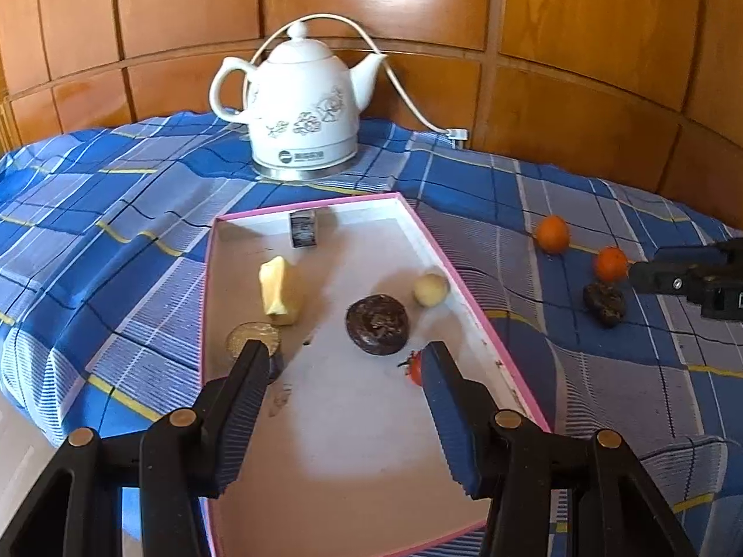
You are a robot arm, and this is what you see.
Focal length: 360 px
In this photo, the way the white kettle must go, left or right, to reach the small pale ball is right.
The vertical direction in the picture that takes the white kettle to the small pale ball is down.
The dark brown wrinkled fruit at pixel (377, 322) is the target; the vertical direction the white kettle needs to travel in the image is down.
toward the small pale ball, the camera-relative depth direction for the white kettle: closer
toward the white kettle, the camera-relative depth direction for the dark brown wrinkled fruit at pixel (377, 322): farther
